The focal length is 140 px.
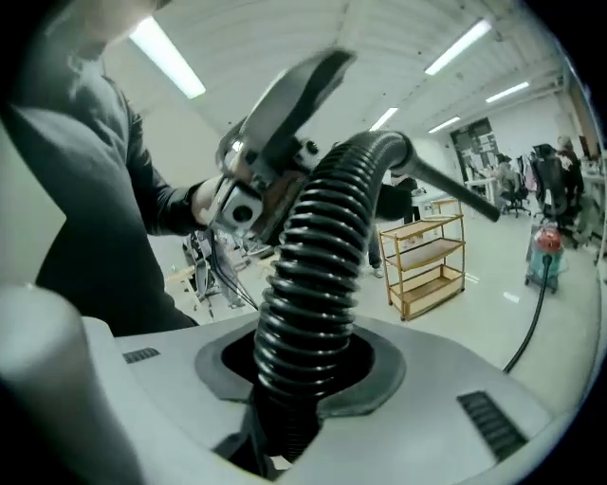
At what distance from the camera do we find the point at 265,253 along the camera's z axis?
125.6 cm

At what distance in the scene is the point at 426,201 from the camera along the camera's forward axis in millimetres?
1469

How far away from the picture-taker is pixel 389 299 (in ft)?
3.769

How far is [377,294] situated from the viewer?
1.368 metres

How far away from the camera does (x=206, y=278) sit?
7.981ft

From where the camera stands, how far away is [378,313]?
112.3 cm

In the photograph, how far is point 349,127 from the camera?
3.144 m

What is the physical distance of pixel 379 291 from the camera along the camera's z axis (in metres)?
1.395

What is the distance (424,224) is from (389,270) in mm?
972

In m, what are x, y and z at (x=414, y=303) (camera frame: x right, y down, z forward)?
(0.881, 0.495, 0.880)

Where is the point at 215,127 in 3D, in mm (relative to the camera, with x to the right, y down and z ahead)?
(-1416, -1880, 1839)

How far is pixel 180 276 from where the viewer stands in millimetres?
2147

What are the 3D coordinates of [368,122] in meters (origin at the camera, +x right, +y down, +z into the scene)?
(1.828, -3.139, 3.019)

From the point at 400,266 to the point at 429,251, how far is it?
35.9 centimetres
